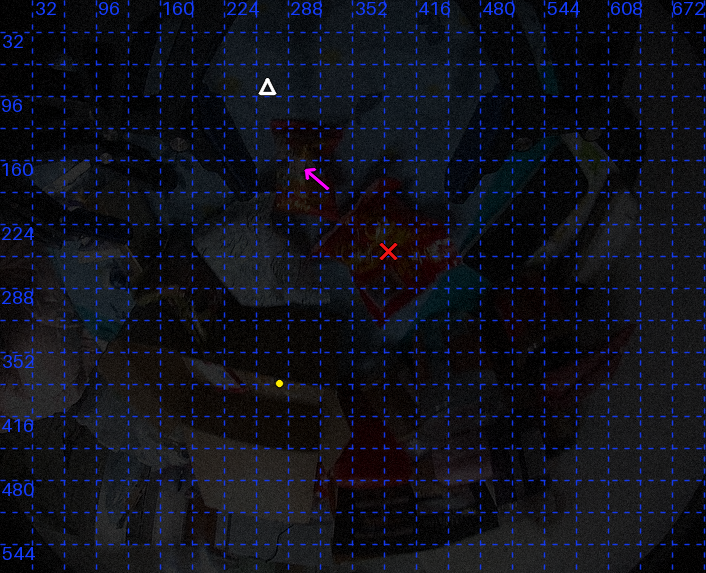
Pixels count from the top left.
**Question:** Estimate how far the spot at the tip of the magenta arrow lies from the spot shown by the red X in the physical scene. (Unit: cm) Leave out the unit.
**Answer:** 8.4

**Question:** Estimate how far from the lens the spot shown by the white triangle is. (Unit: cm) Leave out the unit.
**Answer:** 14.0

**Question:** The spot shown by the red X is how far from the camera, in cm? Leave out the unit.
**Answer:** 19.9

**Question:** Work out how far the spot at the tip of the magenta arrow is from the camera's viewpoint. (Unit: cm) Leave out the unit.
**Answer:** 15.5

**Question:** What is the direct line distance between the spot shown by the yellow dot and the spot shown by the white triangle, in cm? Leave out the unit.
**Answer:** 36.6

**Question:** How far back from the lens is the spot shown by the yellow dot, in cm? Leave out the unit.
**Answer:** 36.5

